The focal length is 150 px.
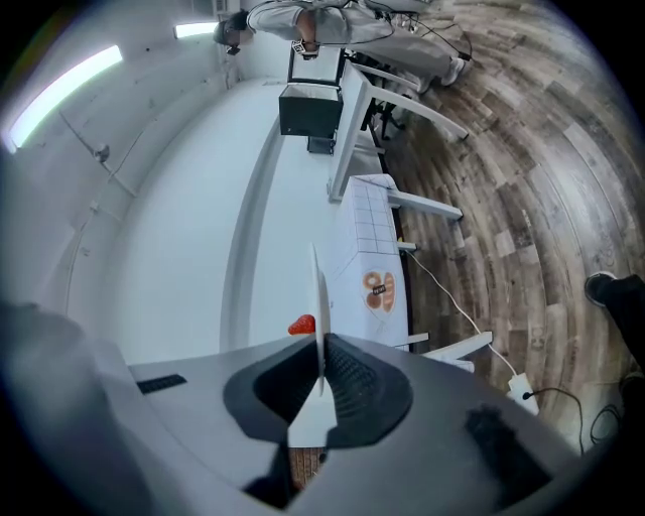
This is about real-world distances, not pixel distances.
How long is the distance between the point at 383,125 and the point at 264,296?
2215 mm

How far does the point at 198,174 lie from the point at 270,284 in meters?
1.329

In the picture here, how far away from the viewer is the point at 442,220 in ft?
2.883

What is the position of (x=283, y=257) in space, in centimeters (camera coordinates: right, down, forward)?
(-30.4, -1.7, 111.8)

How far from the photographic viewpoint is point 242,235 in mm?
1119

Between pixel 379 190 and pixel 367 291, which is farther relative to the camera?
pixel 379 190

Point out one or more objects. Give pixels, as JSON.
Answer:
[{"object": "plate", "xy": [318, 301]}]

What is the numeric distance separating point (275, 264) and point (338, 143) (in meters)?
1.028

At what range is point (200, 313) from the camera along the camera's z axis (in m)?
0.801

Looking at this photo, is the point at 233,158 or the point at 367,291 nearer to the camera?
the point at 367,291

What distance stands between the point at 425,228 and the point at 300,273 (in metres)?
1.027

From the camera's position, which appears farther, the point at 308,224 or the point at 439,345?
the point at 308,224

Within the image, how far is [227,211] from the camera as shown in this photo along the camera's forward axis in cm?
103.4

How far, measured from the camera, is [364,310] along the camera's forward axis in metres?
0.422

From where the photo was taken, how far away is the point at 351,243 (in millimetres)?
560

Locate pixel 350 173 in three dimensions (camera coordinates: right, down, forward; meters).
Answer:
(0.282, -0.931, 1.505)

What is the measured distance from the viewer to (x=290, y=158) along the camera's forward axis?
1456 millimetres

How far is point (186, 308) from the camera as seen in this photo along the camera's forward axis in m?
0.795
